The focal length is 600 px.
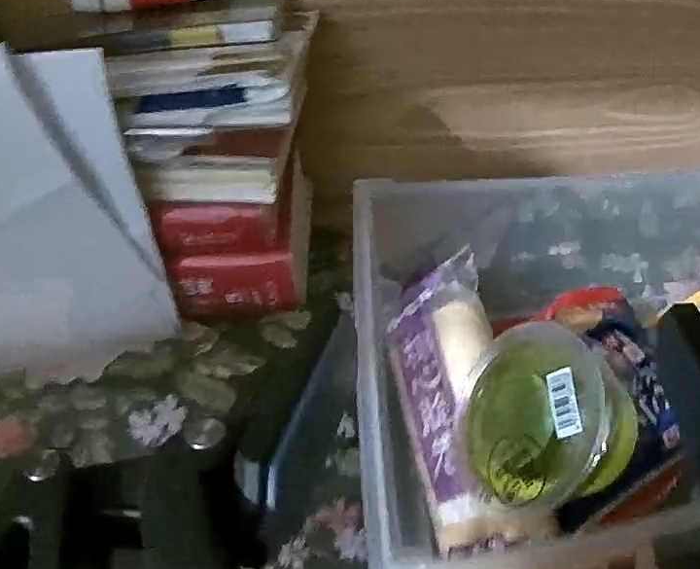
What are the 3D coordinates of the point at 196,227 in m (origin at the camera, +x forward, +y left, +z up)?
(0.260, 0.068, 0.023)

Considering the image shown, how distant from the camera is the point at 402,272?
28.3 centimetres

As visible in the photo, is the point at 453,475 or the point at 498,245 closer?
the point at 453,475

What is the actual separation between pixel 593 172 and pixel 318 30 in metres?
0.20

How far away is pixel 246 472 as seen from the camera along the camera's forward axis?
3.21 inches

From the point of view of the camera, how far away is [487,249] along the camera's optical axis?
0.27 meters

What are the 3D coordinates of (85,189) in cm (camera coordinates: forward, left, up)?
(21.9, 10.6, 3.1)

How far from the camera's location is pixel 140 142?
0.22m

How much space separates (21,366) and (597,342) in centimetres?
25.2

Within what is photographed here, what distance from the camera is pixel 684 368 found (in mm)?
92

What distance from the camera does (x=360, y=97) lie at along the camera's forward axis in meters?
0.33

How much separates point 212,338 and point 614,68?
26.4 centimetres

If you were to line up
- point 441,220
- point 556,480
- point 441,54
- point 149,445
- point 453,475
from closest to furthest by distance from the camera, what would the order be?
point 556,480, point 453,475, point 149,445, point 441,220, point 441,54

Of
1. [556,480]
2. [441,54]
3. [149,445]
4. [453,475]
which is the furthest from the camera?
[441,54]

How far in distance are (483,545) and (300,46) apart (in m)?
0.21

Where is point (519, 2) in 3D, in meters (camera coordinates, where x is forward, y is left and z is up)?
(0.281, -0.086, 0.148)

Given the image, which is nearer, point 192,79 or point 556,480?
point 556,480

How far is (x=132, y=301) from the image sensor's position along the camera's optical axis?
0.865ft

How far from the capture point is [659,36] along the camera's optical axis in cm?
28.9

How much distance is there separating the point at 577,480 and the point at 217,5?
254mm

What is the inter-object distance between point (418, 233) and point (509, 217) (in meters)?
0.04

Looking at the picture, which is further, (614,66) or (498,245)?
(614,66)

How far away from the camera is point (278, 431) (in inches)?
3.44
